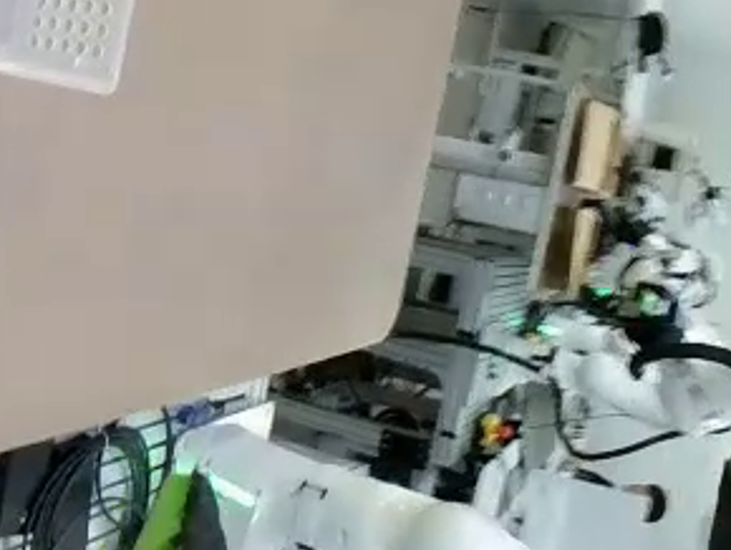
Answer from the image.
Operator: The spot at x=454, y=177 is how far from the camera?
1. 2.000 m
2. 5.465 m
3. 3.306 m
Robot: 3. 3.306 m
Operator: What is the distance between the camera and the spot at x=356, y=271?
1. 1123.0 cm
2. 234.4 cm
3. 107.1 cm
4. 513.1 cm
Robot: 3. 107.1 cm
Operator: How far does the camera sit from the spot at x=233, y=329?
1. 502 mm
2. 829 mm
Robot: 2. 829 mm
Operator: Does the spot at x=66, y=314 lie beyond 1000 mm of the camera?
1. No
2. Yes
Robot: 1. No
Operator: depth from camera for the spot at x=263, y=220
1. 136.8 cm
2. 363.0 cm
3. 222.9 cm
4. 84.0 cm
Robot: 4. 84.0 cm
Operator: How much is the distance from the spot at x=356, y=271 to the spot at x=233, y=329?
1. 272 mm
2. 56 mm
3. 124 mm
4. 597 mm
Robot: 1. 272 mm
